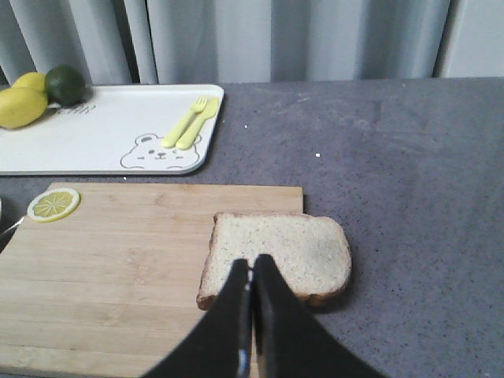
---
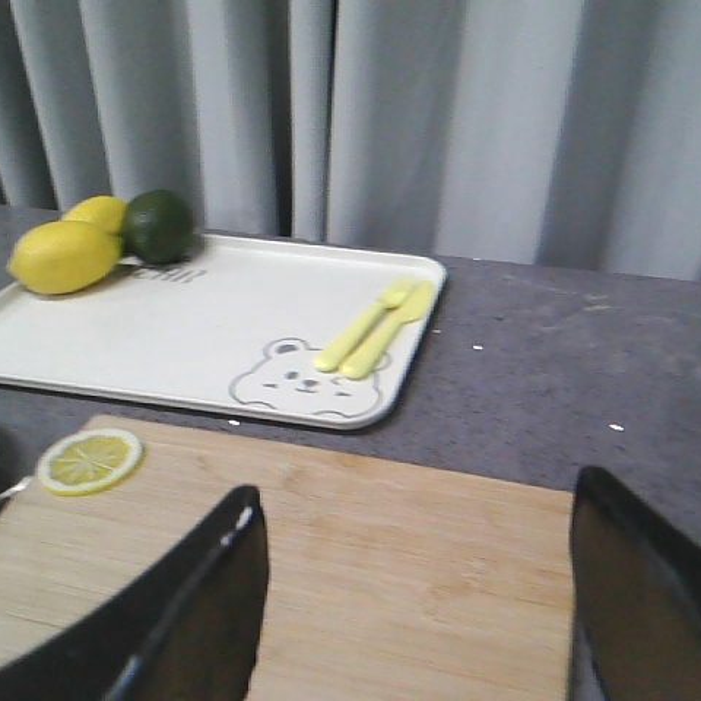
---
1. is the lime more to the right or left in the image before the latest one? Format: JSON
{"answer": "left"}
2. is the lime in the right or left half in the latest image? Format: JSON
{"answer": "left"}
